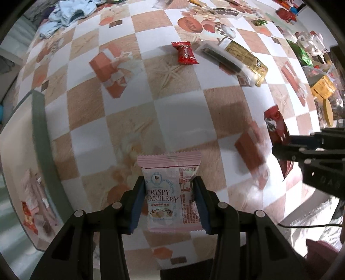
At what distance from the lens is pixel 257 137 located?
5.67 inches

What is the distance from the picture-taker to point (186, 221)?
0.11 metres

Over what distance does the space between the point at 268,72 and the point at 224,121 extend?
13.1 cm

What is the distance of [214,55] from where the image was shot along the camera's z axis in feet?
0.46

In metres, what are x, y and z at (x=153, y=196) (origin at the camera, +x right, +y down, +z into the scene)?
(-0.015, 0.044, 0.111)

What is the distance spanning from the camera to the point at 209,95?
5.60 inches

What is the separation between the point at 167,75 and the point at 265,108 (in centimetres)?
14.0

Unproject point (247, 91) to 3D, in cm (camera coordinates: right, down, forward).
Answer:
(10.2, -7.3, 14.3)

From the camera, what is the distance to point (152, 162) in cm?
11.6

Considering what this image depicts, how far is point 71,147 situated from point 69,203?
84 mm

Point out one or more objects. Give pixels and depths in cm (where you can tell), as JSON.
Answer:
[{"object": "gold pouch", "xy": [245, 60], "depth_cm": 13.6}, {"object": "small red candy packet", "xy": [185, 53], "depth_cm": 13.7}, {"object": "clear wrapper", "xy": [224, 60]}, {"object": "pink Crispy Cranberry packet", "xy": [171, 189], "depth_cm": 10.9}, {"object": "yellow box", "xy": [323, 87]}, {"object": "checkered tablecloth", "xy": [177, 116], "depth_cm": 14.2}]

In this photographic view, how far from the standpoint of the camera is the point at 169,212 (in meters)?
0.11

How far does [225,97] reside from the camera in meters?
0.14

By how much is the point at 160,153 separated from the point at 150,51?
0.436 feet

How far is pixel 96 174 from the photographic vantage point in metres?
0.14
